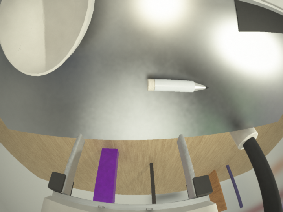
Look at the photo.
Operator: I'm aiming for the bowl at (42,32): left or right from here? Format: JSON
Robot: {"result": "left"}
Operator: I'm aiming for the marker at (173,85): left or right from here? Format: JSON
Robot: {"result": "right"}
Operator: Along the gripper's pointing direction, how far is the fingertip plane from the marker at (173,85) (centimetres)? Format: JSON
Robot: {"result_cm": 7.6}
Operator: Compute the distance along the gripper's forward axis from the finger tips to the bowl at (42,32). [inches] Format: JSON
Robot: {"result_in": 3.4}
